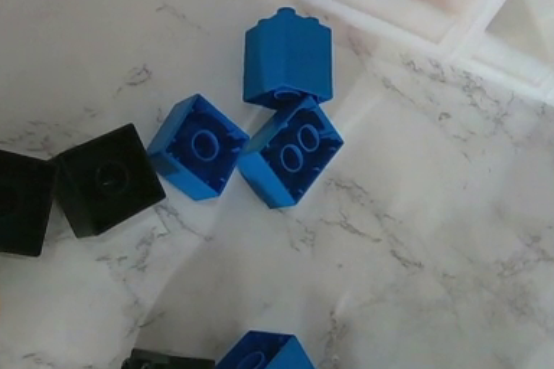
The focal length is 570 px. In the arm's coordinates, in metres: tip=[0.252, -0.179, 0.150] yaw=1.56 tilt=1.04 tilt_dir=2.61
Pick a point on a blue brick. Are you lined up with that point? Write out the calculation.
Blue brick: at (194, 150)
Spot straight below the gripper: (20, 288)
Gap right in the image ≈ 0.053 m
Gap up in the image ≈ 0.055 m
Image right, in the arm's axes = (cos(yaw), sin(yaw)) = (cos(1.56), sin(1.56)) = (0.011, 1.000)
Image up, in the arm's axes = (-sin(yaw), cos(yaw)) = (-1.000, 0.011)
Move = gap right × image right + gap up × image up = 0.053 × (0.011, 1.000) + 0.055 × (-1.000, 0.011) = (-0.054, 0.054) m
Goal = tip + move = (0.252, -0.179) + (-0.054, 0.054) = (0.198, -0.125) m
Distance to move = √((-0.054)² + 0.054²) = 0.076 m
Lined up (within 0.02 m)? 0.076 ≥ 0.02, so no
